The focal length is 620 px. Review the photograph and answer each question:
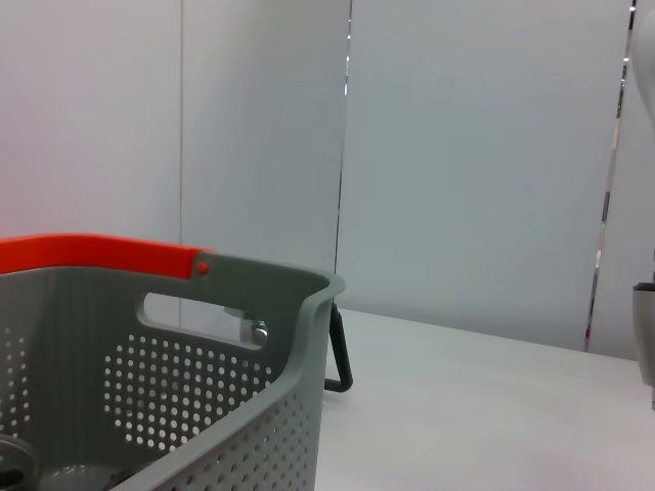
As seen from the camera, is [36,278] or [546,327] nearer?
[36,278]

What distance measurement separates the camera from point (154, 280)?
0.462 meters

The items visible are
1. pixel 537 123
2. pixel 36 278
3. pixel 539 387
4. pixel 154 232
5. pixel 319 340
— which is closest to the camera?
pixel 319 340

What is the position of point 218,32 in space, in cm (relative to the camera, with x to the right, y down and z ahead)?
(-10.9, -23.5, 67.6)

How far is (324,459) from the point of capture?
21.13 inches

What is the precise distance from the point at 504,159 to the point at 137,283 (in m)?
0.616

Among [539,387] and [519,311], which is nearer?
[539,387]

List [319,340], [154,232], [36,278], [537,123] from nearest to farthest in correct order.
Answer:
[319,340] → [36,278] → [154,232] → [537,123]

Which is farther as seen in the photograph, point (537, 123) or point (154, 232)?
point (537, 123)

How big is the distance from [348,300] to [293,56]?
0.393 metres

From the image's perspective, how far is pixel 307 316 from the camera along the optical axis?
32.2 cm

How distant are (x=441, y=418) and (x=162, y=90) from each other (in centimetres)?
42.4

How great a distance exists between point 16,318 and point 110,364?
7.5 cm

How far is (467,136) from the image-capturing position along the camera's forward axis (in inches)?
36.15

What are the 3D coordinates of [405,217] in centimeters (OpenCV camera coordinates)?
(13.3, -5.0, 96.3)

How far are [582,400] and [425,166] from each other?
407 millimetres

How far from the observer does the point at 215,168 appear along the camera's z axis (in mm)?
699

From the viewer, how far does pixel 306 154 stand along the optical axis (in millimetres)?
891

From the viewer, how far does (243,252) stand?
0.770m

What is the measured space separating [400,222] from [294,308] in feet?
1.901

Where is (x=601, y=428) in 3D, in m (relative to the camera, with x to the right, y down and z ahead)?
(0.280, 0.178, 0.627)

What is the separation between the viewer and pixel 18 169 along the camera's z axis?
0.472 metres

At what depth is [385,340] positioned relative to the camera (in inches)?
33.72
